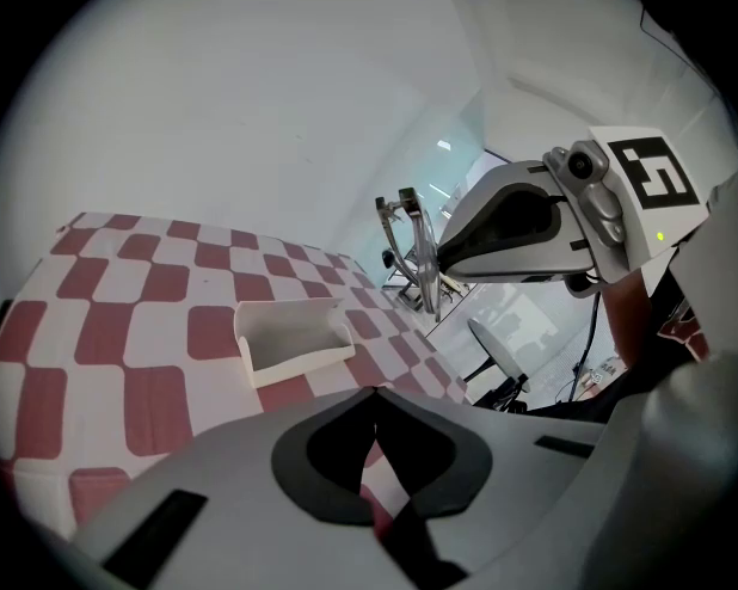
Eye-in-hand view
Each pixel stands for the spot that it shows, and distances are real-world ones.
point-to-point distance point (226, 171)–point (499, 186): 104 centimeters
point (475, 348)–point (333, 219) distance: 199 centimeters
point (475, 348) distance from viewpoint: 185 centimeters
